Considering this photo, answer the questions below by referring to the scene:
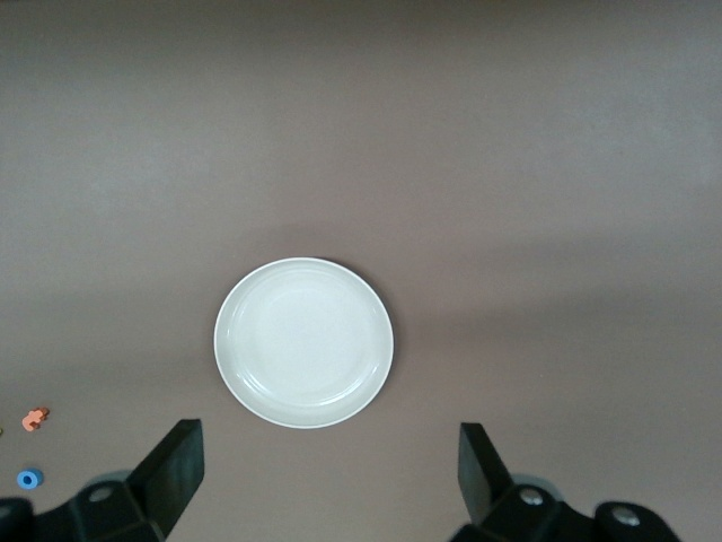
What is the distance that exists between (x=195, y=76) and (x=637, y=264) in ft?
1.734

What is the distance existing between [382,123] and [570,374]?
0.360m

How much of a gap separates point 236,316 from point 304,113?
23.5 centimetres

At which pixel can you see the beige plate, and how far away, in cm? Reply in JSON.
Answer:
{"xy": [304, 343], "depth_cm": 50.3}

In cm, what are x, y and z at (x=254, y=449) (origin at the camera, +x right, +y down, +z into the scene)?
(-13.4, 21.7, 53.3)

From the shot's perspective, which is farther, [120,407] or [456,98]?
[120,407]

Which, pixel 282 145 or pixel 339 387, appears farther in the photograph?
pixel 339 387

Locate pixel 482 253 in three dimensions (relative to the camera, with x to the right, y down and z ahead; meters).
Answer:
(0.133, -0.022, 0.490)

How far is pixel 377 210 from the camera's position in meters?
0.482

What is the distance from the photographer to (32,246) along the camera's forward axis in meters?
0.491

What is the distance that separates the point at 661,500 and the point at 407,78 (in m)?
0.593

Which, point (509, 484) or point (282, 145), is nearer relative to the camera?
point (509, 484)

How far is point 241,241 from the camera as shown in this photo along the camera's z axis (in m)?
0.489

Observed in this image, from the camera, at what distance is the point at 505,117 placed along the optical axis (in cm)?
46.5

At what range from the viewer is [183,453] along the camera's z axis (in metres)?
0.133

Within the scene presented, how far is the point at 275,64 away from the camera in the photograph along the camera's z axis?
18.00 inches

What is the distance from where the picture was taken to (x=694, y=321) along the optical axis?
501mm

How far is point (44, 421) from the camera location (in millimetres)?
529
